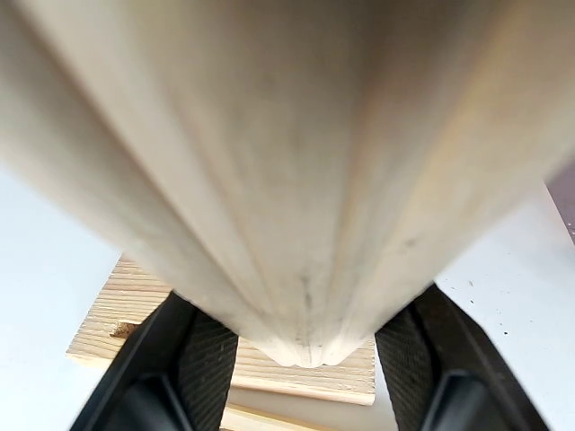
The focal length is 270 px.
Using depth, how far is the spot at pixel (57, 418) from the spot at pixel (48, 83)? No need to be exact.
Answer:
I get 11 inches.
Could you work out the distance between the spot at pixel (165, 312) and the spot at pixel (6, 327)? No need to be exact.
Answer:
About 13 inches apart.
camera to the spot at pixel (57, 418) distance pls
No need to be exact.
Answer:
About 8 inches.
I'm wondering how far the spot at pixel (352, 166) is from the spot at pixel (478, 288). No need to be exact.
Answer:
Around 10 inches, point to point.
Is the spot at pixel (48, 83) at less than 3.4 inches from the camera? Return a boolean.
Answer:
true
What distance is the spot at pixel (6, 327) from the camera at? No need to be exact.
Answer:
Depth: 10 inches.
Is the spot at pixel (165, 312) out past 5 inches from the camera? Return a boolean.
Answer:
false
